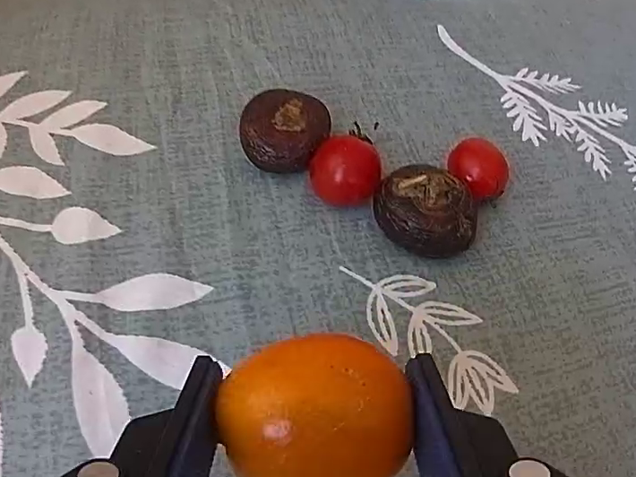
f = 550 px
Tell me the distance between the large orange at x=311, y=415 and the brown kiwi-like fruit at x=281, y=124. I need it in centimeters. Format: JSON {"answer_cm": 14.8}
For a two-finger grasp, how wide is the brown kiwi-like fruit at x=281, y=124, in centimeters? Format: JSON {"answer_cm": 3.7}
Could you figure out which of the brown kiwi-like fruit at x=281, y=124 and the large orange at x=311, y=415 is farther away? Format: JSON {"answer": "brown kiwi-like fruit"}
